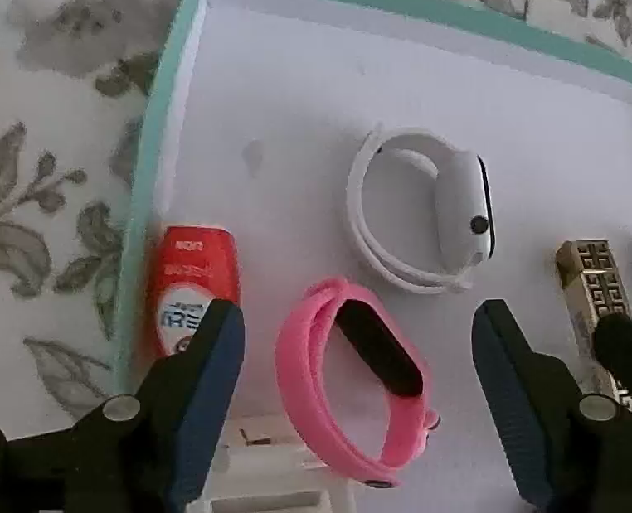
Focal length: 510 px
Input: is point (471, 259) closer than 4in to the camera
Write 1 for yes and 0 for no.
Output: 0
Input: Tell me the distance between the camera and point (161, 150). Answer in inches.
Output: 6.3
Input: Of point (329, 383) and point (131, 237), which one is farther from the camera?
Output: point (329, 383)
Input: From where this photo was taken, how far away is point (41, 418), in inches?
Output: 6.2
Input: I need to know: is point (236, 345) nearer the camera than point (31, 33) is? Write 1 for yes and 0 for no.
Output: 1
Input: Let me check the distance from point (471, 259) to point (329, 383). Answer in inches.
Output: 2.6
